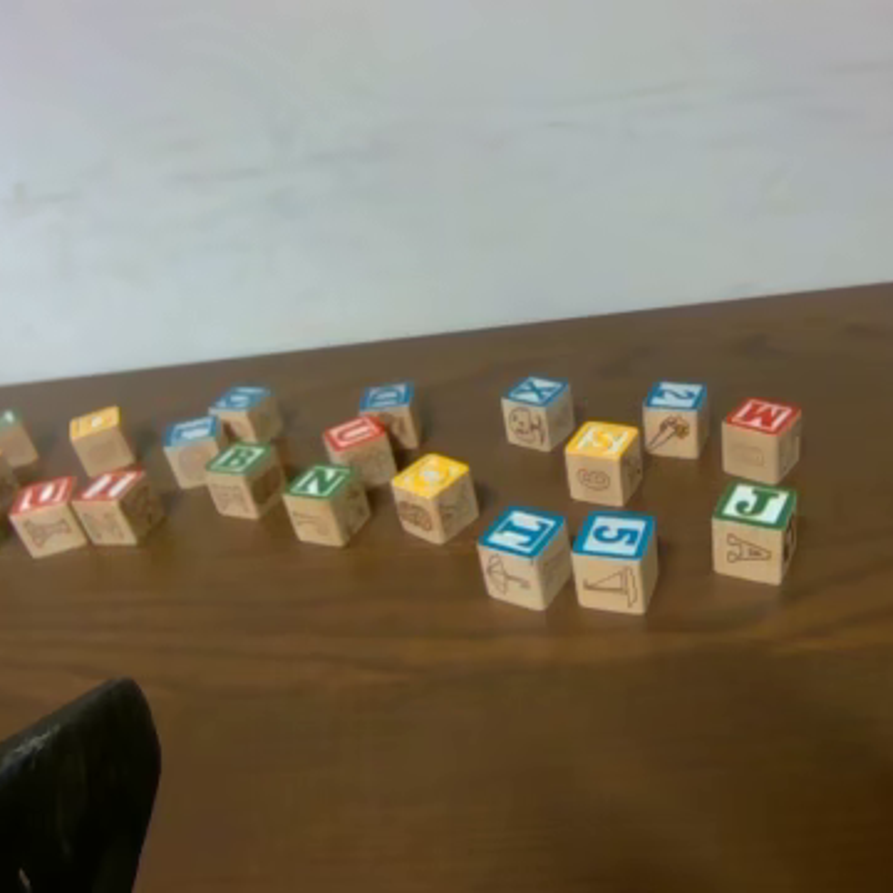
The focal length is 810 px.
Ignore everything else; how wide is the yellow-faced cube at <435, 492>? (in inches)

approx. 1.5 inches

